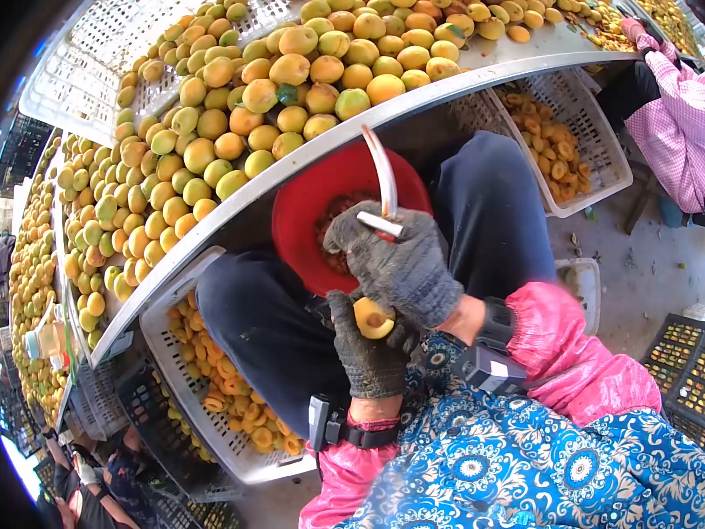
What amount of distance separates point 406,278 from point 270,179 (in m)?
0.21

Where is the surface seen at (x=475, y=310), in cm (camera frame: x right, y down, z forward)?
(10.7, 3.9, 21.7)

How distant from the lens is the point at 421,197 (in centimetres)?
45.6

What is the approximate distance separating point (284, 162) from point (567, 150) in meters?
0.68

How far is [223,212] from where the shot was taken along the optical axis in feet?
1.02

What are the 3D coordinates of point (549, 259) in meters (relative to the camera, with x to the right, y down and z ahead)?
(0.235, -0.010, 0.264)

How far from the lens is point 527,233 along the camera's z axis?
254 millimetres

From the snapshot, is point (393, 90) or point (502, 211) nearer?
point (502, 211)

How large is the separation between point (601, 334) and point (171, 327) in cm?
136.2

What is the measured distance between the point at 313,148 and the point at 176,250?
0.740ft

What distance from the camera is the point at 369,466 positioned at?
24.5 cm

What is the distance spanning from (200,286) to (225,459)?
0.57m

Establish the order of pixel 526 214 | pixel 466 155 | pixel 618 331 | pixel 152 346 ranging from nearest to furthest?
pixel 526 214 < pixel 466 155 < pixel 152 346 < pixel 618 331

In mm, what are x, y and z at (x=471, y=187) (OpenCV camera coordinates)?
(128, -87, 272)

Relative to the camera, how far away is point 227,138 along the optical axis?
0.32 meters

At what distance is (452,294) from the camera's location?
215mm

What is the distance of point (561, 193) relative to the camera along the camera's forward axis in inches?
21.64

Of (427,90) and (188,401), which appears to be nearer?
(427,90)

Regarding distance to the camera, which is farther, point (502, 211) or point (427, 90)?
point (427, 90)

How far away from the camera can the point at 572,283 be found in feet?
2.15

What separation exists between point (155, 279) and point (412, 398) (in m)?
0.40

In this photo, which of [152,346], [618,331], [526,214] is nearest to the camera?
[526,214]

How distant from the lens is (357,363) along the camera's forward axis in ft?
0.87
